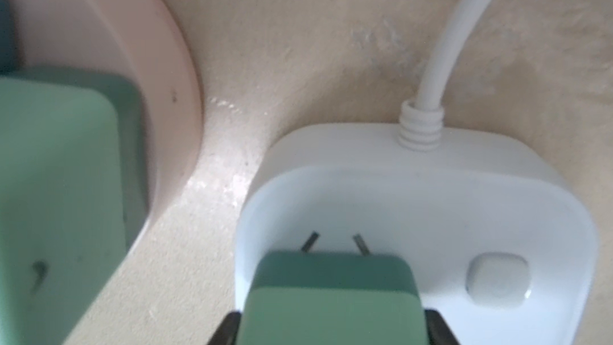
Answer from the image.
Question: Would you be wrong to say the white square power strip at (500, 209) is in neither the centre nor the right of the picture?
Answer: Yes

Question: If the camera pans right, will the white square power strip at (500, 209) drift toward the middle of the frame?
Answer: Yes

